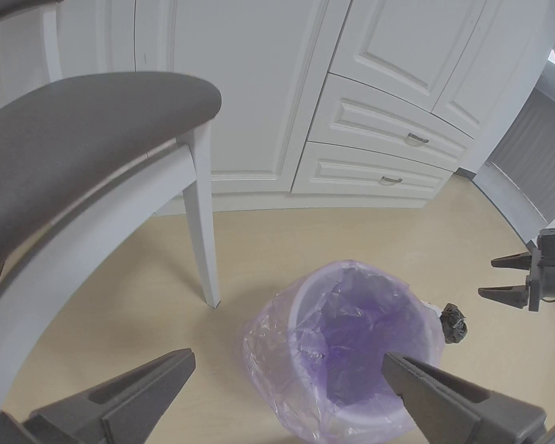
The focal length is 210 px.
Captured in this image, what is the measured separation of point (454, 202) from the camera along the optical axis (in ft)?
3.924

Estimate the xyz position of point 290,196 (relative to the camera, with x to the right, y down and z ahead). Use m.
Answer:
(0.042, -0.086, 0.703)

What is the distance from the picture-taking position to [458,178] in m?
1.666

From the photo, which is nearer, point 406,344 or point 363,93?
point 406,344

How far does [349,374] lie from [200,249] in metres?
0.342

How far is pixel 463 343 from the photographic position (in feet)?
1.567

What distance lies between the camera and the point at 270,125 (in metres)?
0.497

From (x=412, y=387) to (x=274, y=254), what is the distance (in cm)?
54.8

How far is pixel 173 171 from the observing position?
0.582 ft

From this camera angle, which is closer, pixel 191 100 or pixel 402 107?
pixel 191 100

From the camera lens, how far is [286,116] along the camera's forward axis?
1.599 feet

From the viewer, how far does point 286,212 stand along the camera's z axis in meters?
0.733

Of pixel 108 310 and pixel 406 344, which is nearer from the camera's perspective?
pixel 406 344

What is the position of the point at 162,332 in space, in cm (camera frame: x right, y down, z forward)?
(-25.9, 23.4, 38.6)

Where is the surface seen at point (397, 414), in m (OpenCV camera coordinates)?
(0.135, 0.214, 0.150)

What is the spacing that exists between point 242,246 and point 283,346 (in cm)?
40.8

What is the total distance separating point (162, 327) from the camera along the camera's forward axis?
15.51 inches

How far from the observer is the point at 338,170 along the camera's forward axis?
65.2 centimetres

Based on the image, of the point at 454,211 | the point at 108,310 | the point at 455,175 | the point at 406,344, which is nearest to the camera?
the point at 406,344

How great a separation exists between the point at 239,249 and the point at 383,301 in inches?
15.86

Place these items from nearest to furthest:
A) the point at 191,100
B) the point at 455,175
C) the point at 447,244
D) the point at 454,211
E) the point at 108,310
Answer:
the point at 191,100 < the point at 108,310 < the point at 447,244 < the point at 454,211 < the point at 455,175

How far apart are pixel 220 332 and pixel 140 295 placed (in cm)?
22.0

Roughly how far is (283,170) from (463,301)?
2.774ft
